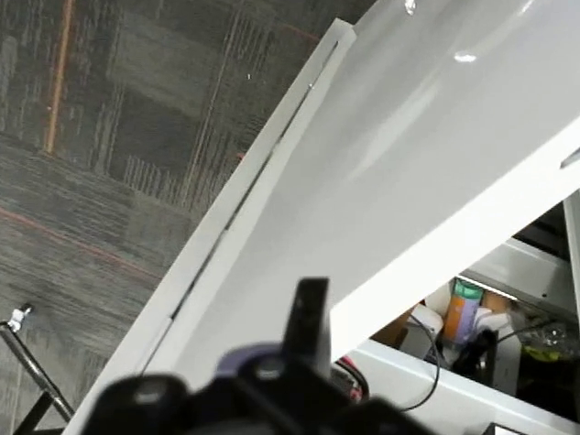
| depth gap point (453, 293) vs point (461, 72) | 59.9cm |
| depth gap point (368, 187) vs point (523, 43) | 6.5cm |
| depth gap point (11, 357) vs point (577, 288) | 132.1cm |
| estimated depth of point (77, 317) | 199.5cm |
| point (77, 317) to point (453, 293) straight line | 131.3cm |
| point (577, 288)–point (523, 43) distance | 60.9cm |
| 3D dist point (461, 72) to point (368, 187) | 9.0cm |
